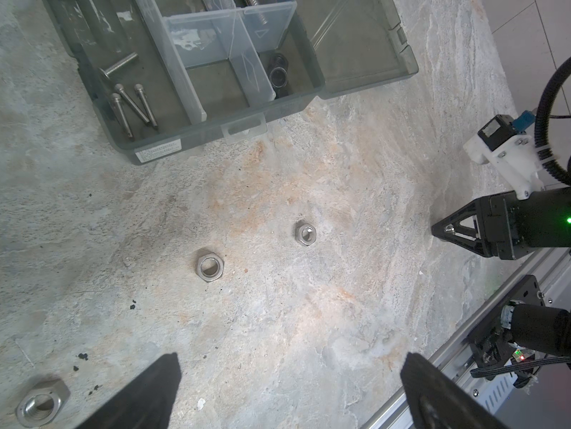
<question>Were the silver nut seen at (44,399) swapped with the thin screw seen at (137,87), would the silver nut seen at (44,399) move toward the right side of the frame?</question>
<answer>yes</answer>
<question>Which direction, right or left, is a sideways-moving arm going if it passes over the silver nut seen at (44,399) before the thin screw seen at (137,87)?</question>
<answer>right</answer>
